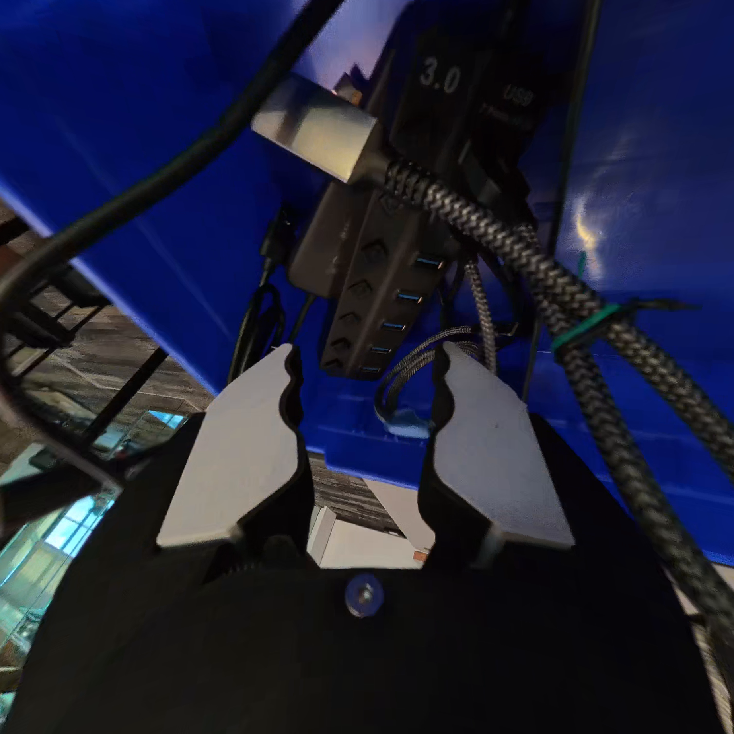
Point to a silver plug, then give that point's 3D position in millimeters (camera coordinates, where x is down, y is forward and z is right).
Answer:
[315, 127], at (-58, 79, -13)

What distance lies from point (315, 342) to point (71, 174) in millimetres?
143

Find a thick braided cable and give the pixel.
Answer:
(563, 279)

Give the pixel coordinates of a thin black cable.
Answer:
[109,209]

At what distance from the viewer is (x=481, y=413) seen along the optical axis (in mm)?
89

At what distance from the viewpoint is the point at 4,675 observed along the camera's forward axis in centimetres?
338.8

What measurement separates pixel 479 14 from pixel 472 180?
57 mm

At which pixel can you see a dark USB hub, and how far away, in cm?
(377,304), 16.3 cm

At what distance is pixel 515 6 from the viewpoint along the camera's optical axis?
92 millimetres

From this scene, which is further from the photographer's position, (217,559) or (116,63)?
(116,63)

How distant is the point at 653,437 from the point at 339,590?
0.187m

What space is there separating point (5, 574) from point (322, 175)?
6534 millimetres

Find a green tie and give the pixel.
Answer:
[584,325]

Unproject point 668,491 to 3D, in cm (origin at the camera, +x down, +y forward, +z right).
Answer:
(5.8, 14.9, 14.0)

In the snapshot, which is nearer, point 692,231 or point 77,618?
point 77,618

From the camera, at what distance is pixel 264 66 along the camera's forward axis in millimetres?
68

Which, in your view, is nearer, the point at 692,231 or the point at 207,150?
the point at 207,150

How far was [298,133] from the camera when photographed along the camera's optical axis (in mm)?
80

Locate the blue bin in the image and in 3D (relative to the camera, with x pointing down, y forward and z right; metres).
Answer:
(150, 238), at (-0.050, 0.126, -0.085)

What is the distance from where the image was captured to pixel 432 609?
0.047m

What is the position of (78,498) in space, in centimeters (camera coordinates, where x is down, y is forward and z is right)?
(3.7, 8.9, -8.1)

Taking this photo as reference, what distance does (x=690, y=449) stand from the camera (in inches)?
6.11

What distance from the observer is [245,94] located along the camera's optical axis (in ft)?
0.223
